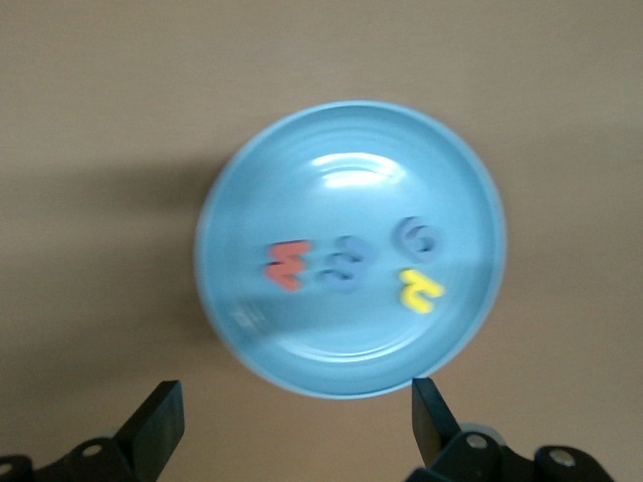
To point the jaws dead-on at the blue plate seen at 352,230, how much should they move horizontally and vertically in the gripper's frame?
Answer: right: 31 millimetres, then up: 56 millimetres
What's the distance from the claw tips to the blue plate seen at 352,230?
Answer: 124 millimetres
